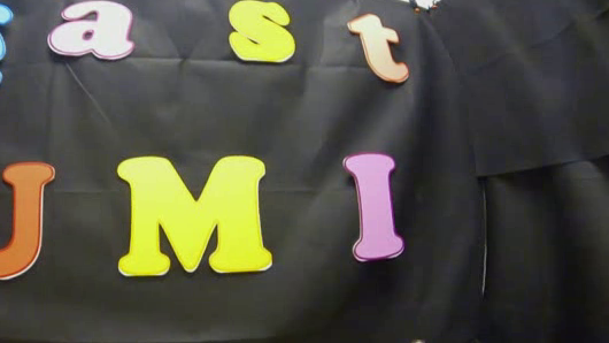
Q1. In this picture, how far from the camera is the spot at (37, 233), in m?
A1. Somewhere near 0.585 m.

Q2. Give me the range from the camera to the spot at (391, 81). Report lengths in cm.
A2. Close to 109.7 cm.

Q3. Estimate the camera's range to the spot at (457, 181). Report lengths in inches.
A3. About 40.3 in.

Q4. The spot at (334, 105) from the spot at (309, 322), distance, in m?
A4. 0.609 m

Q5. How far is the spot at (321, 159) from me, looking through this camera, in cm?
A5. 90.7 cm, roughly.

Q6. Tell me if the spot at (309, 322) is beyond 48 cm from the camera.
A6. Yes.

